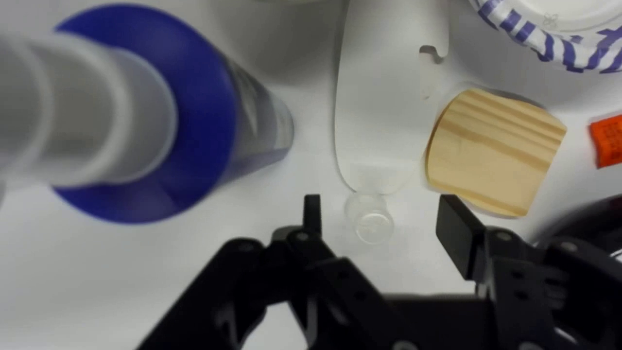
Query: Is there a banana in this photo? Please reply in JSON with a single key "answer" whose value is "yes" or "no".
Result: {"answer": "no"}
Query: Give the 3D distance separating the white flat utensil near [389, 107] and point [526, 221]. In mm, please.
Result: 110mm.
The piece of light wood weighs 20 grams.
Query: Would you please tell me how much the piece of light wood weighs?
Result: 20 grams
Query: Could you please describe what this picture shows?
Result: A black robotic gripper is held over a white surface with a small clear object, a flat white item, a piece of light wood, a blue-and-white cylindrical object and a few other items.
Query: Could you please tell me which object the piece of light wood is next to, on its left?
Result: It is next to the flat white item.
